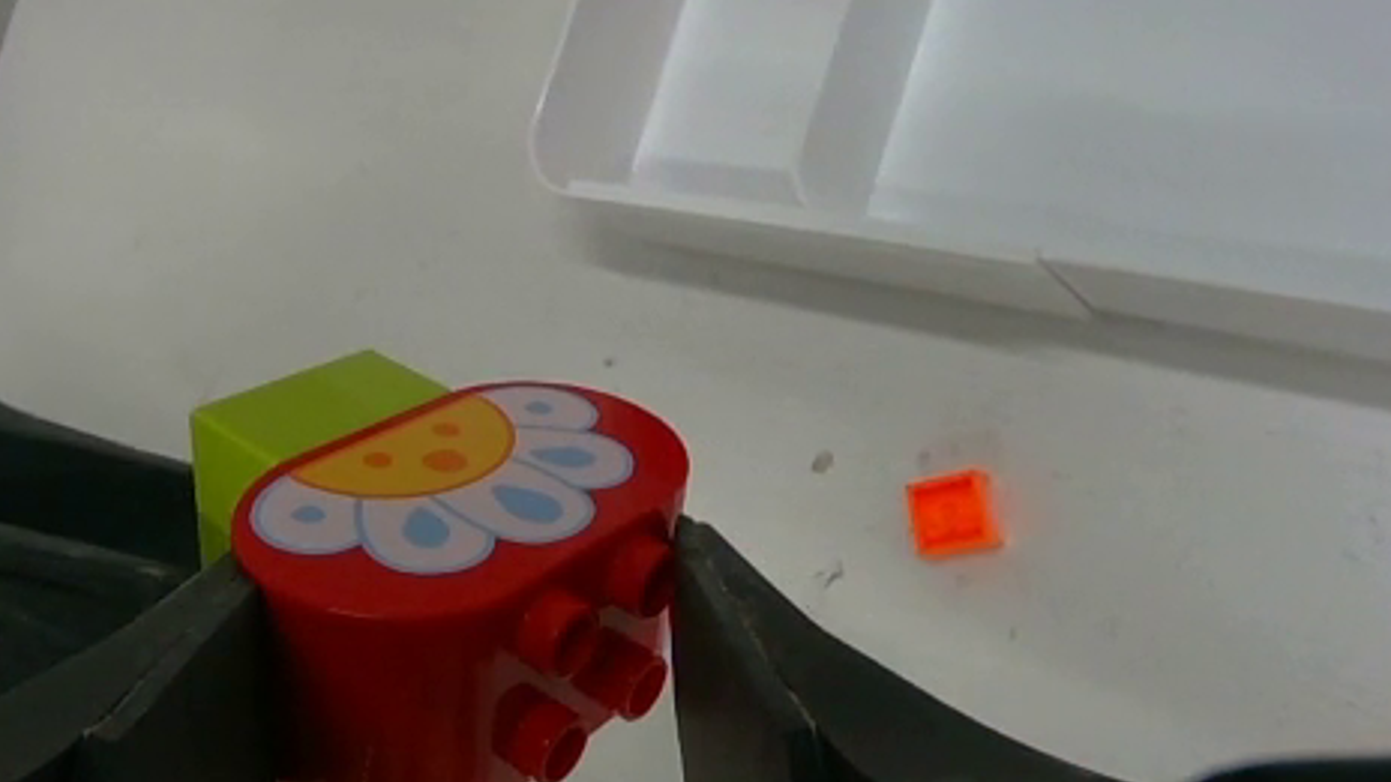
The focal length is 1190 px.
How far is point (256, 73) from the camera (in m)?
0.469
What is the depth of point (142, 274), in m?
0.492
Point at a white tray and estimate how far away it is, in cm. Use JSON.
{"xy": [1134, 55], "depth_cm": 25.0}
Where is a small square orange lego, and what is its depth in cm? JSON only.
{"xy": [954, 519], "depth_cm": 25.3}
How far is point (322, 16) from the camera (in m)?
0.447
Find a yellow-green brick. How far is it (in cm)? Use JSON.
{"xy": [310, 408], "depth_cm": 16.3}
